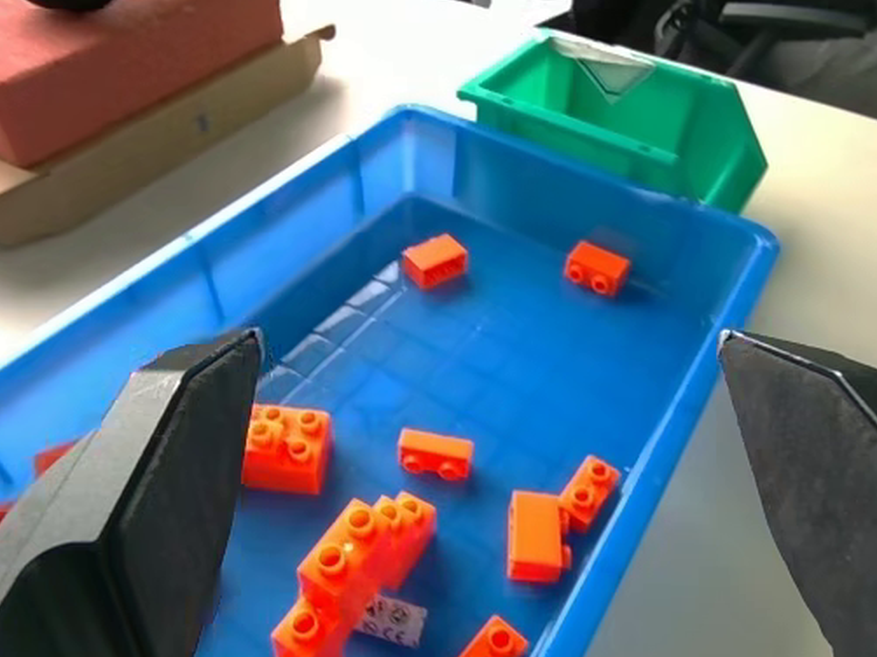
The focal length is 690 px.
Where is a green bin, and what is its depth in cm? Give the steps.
Location: (664, 124)
Opposite edges: (487, 71), (764, 157)
Apparent size = √((764 - 487)² + (157 - 71)²) = 290 px
Actual size ≈ 18.1 cm
Depth = focal length × actual size / apparent size = 690 × 18.1 / 290 = 43.1 cm
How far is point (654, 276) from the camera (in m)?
0.37
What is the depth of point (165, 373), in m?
0.08
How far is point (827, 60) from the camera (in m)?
1.03
